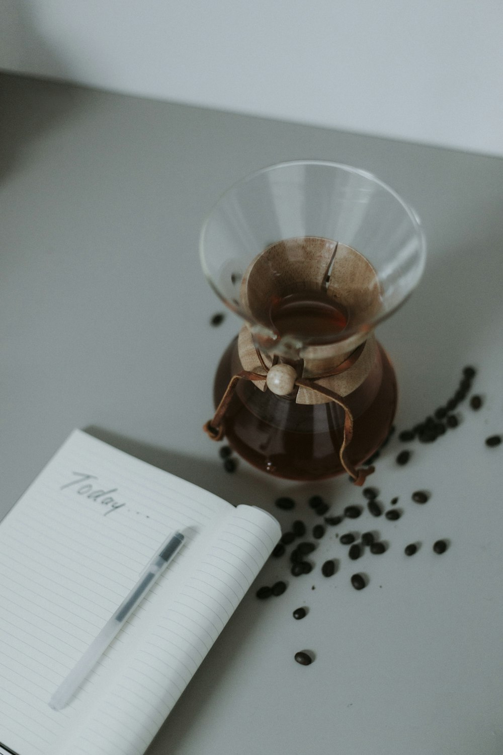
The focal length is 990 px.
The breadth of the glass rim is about 126 mm.
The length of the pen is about 128 mm.
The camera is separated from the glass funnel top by 582 mm.
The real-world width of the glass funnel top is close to 131 mm.
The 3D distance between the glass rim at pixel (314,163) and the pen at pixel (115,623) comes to 295 mm.
